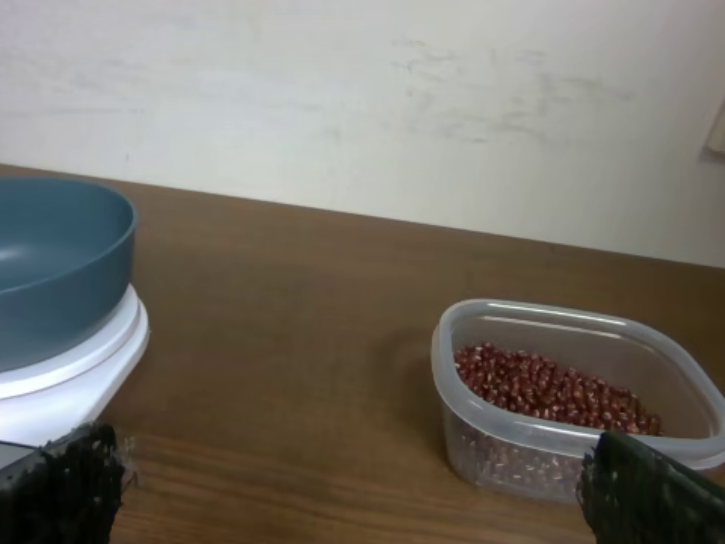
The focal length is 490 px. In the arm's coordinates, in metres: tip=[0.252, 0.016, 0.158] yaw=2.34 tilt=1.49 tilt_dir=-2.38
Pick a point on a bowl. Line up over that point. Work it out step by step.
Bowl: at (6, 248)
Spot straight below the gripper: below the image
Offset right in the image ≈ -0.254 m
Offset up in the image ≈ 0.253 m
Image right, in the arm's axes = (cos(yaw), sin(yaw)) = (cos(2.34), sin(2.34)) = (-0.696, 0.718)
Image up, in the arm's axes = (-sin(yaw), cos(yaw)) = (-0.718, -0.696)
Move = offset right × image right + offset up × image up = -0.254 × (-0.696, 0.718) + 0.253 × (-0.718, -0.696) = (-0.005, -0.358) m
Target = tip + move = (0.252, 0.016) + (-0.005, -0.358) = (0.247, -0.342) m
Length of the move = √((-0.005)² + (-0.358)²) = 0.358 m
Lined up before the move (within 0.02 m)? 0.358 ≥ 0.02, so no
